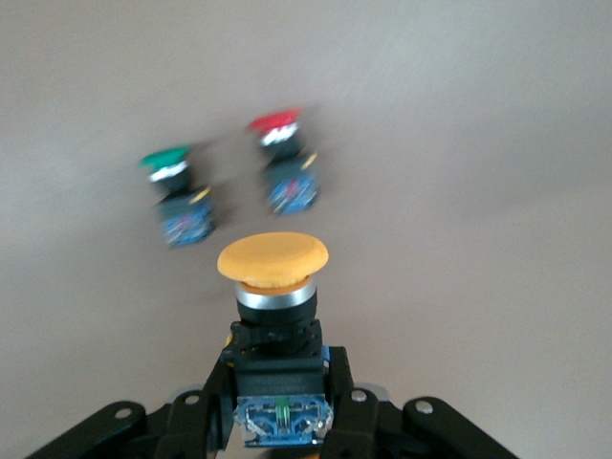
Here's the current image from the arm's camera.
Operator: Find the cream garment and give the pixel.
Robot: No cream garment in this image.
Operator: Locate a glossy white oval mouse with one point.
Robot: Not found.
Operator: Point to a yellow button.
Robot: (274, 283)
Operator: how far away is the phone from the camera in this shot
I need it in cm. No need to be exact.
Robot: No phone in this image.
